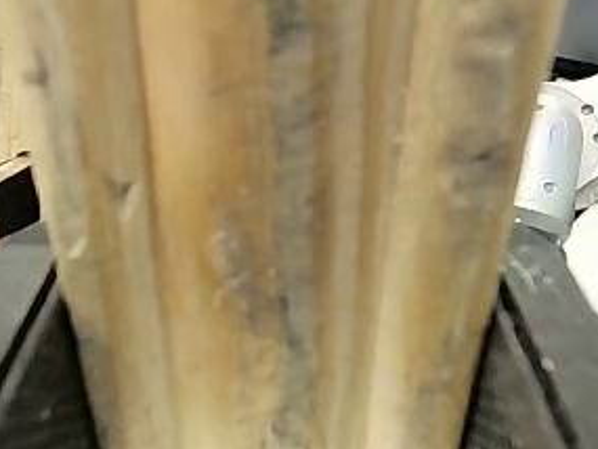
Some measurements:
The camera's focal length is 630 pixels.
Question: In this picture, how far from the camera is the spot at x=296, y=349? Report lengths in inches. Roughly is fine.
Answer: That's 3 in.

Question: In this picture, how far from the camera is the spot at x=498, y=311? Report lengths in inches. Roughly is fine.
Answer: That's 3 in.

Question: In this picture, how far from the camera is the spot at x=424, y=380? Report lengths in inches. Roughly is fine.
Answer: That's 3 in.

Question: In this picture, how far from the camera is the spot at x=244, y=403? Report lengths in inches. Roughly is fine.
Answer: That's 3 in.

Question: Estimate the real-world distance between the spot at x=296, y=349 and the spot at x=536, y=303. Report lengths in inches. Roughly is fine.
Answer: About 1 in, straight-line.

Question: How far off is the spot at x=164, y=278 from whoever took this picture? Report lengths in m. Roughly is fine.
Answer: 0.07 m or so.

